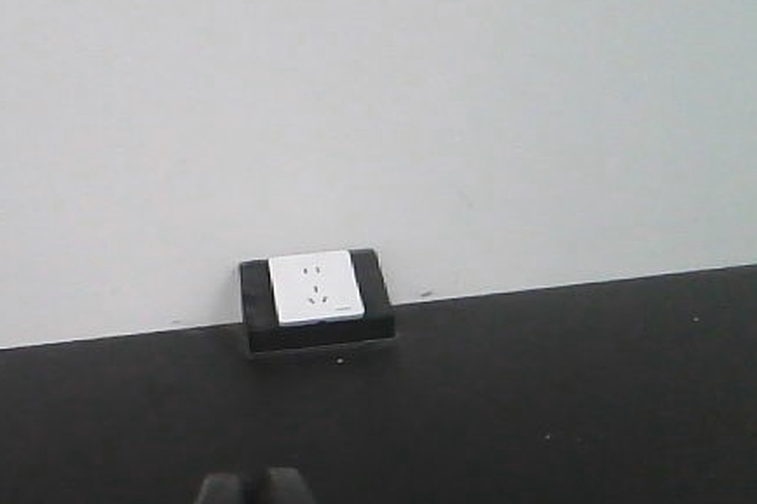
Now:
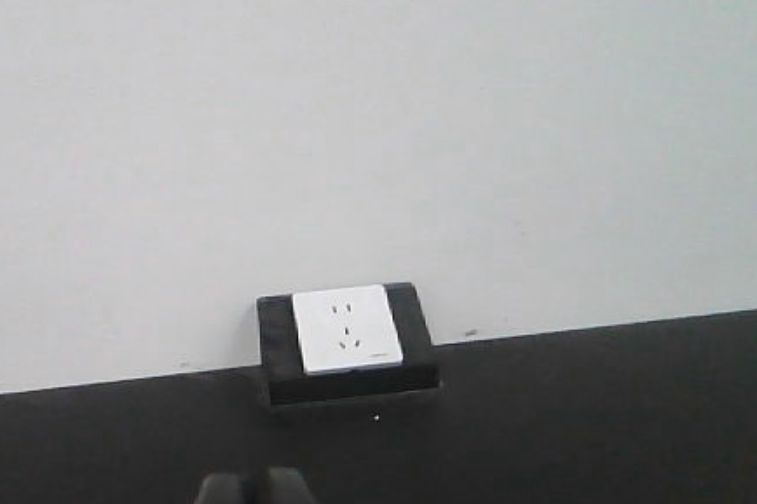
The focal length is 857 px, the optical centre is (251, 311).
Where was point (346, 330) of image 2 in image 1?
[315, 288]
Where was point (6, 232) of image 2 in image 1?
[20, 205]
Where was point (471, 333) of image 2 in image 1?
[427, 294]
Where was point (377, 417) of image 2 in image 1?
[341, 361]
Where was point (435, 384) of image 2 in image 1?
[392, 334]
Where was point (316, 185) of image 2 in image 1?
[289, 163]
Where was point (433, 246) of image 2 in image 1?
[392, 217]
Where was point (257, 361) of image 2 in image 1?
[239, 318]
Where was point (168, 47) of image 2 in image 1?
[159, 44]
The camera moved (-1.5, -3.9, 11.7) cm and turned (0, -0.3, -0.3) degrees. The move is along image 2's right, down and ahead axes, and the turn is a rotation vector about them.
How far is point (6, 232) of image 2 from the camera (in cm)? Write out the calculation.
Match in image 1: (20, 205)
Lens distortion: small
Corrected for the turn = (20, 205) rotated by (0, 0.3, 0.3) degrees = (25, 204)
Parallax in y = 204 - 232 = -28 px
Pixels from centre = 204 - 311 = -107 px
Depth = (focal length * move down - pixels from centre * move ahead) / parallax = (857 * (-3.9) - (-107) * 11.7) / (-28) = (-3342.3 - (-1251.9)) / (-28) = -2090.4 / (-28) = 74.7 cm
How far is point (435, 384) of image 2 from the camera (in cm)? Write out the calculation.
Match in image 1: (392, 334)
Lens distortion: small
Corrected for the turn = (392, 334) rotated by (0, 0.3, 0.3) degrees = (396, 335)
Parallax in y = 335 - 384 = -49 px
Pixels from centre = 335 - 311 = 24 px
Depth = (focal length * move down - pixels from centre * move ahead) / parallax = (857 * (-3.9) - 24 * 11.7) / (-49) = (-3342.3 - 280.8) / (-49) = -3623.1 / (-49) = 73.9 cm
